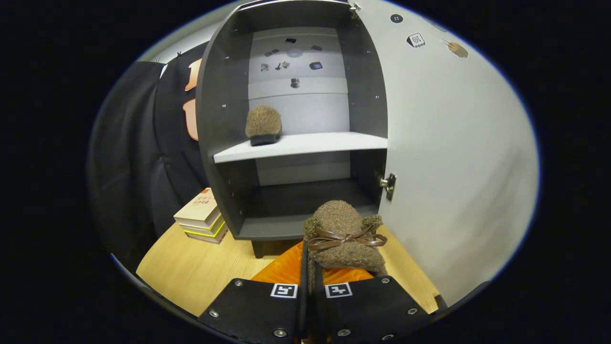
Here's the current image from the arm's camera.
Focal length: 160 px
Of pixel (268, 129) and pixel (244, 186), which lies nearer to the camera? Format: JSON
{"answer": "pixel (268, 129)"}

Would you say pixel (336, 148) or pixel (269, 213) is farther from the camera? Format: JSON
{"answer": "pixel (269, 213)"}

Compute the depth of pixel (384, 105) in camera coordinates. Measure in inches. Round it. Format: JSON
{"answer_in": 11}

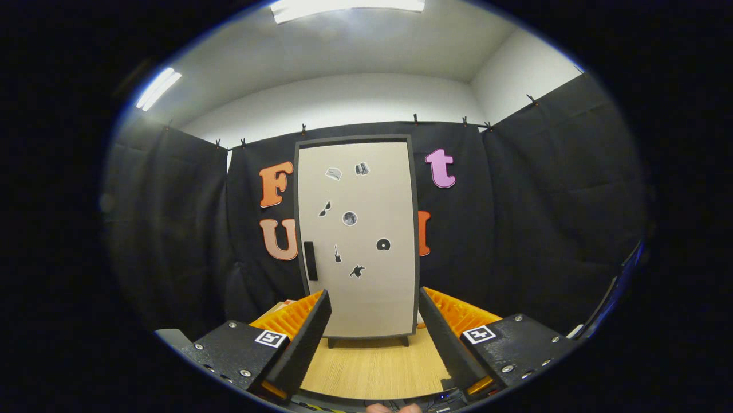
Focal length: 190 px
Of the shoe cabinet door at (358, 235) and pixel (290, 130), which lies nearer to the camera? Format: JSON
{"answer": "shoe cabinet door at (358, 235)"}

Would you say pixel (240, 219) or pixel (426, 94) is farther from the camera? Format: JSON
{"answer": "pixel (426, 94)"}

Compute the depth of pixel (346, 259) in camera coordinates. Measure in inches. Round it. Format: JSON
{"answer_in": 21}

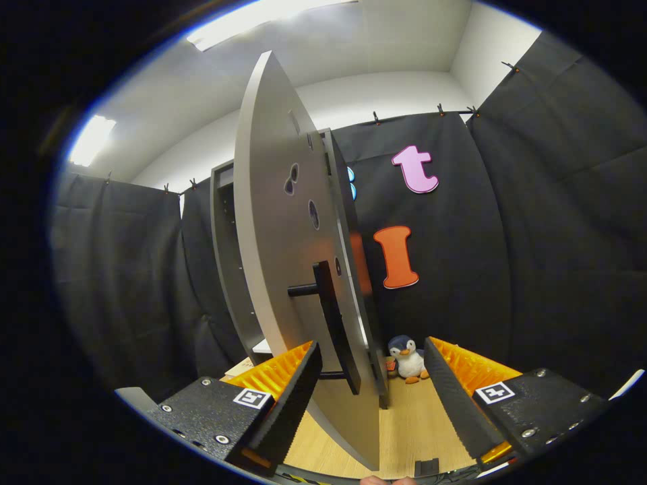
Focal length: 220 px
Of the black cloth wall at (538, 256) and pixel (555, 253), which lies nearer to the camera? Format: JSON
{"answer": "pixel (555, 253)"}

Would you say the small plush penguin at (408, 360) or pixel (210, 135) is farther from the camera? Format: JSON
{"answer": "pixel (210, 135)"}

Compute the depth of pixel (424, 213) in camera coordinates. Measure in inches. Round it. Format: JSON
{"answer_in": 34}

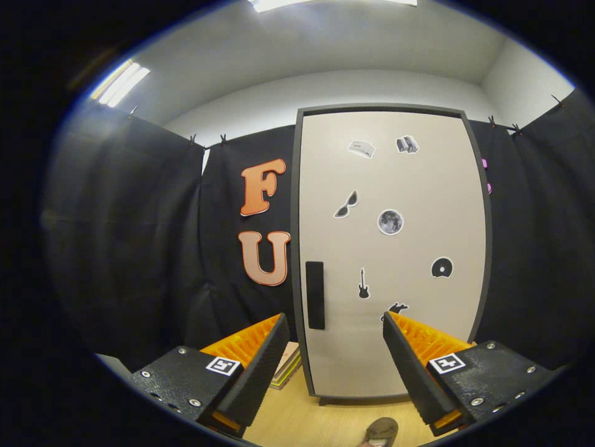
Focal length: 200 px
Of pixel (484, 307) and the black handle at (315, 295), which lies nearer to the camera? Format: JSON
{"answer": "black handle at (315, 295)"}

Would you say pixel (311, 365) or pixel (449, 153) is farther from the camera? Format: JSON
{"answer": "pixel (311, 365)"}

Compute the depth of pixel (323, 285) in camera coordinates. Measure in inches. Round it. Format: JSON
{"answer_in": 13}

